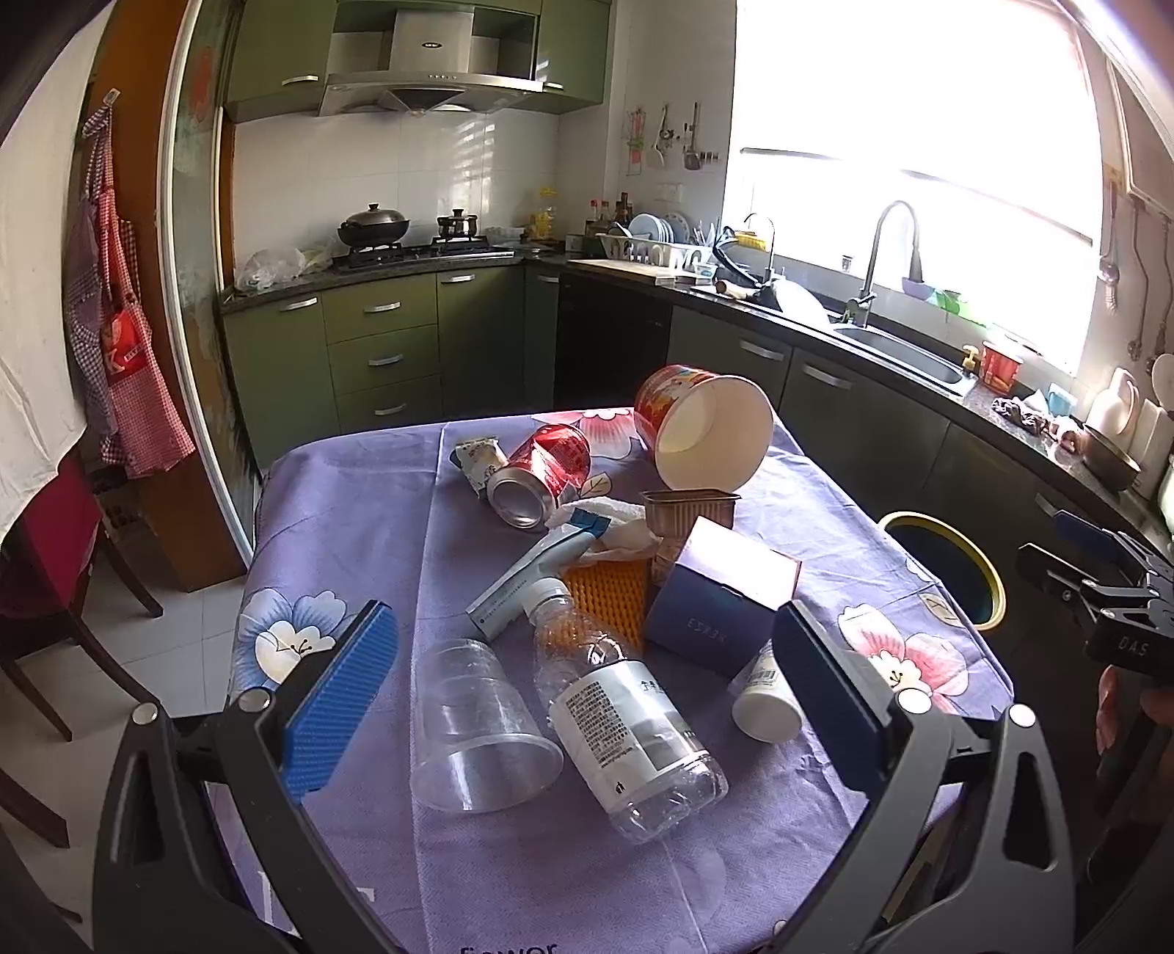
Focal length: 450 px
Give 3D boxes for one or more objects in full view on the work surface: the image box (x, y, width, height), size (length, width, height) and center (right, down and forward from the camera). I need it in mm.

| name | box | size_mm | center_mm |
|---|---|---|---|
| clear plastic bottle | [522, 579, 206, 264] | [170, 55, 58] | [3, 128, 231] |
| clear plastic cup | [410, 638, 154, 174] | [95, 79, 75] | [-70, 129, 204] |

